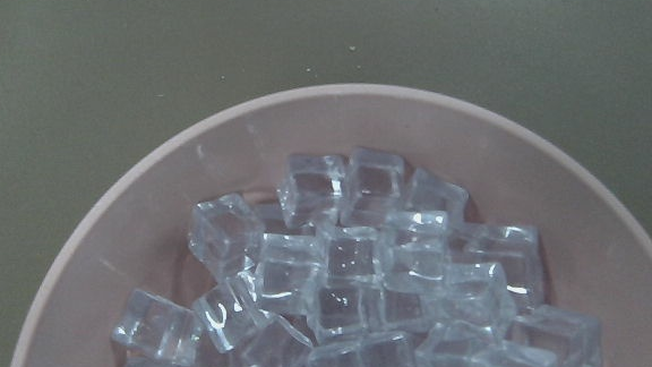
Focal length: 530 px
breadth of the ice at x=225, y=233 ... 29 mm
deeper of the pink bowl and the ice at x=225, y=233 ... the ice
